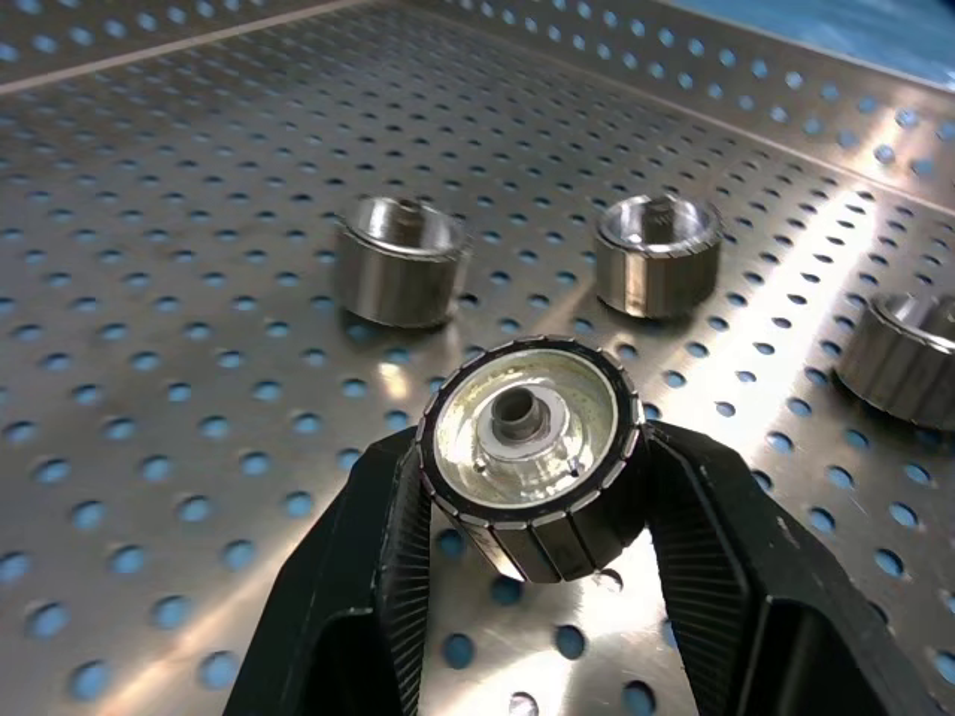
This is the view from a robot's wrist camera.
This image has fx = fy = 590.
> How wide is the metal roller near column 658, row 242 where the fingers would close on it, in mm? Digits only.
33
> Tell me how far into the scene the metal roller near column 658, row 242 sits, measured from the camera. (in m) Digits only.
0.168
